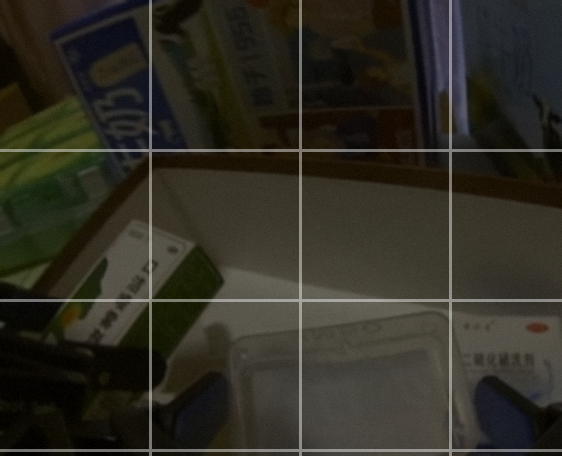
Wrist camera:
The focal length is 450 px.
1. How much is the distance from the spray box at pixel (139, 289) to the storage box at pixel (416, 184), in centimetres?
About 15.0 centimeters
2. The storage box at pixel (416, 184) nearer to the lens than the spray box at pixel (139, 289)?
Nope
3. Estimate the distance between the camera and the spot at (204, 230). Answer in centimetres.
About 36.6 centimeters
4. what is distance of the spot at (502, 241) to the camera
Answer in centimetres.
About 23.2 centimeters
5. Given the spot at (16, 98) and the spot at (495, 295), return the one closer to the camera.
The spot at (495, 295)
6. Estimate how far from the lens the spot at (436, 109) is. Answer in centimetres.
About 30.3 centimeters
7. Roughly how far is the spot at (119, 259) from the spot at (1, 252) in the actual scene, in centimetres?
About 35.4 centimeters
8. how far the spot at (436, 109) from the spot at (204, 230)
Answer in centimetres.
About 19.9 centimeters
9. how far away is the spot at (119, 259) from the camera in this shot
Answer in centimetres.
About 22.0 centimeters
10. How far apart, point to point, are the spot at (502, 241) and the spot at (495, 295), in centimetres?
About 4.9 centimeters
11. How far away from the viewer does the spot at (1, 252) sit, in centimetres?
About 47.0 centimeters
